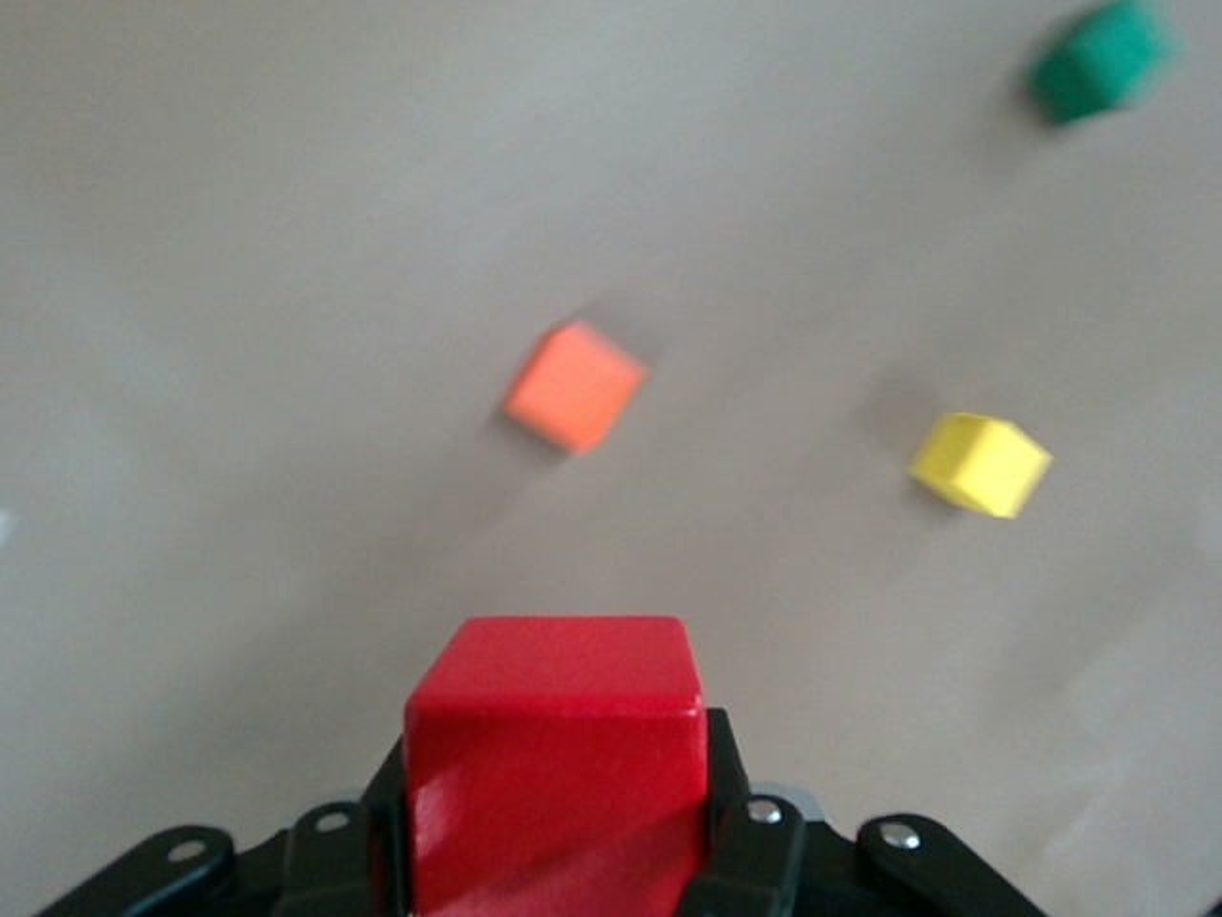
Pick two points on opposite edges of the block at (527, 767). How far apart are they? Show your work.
Actual size ≈ 4.8 cm
Edges: (407, 767), (705, 767)
Size in the image = 705 − 407 = 298 px
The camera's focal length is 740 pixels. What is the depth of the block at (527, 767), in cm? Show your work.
Distance from the camera = focal length × actual size ÷ size in the image = 740 × 4.8 ÷ 298 = 11.9 cm
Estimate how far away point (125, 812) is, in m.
0.410
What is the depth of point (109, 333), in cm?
37.0
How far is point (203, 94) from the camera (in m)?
0.364
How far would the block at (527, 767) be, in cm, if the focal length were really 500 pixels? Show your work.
Distance from the camera = focal length × actual size ÷ size in the image = 500 × 4.8 ÷ 298 = 8.1 cm
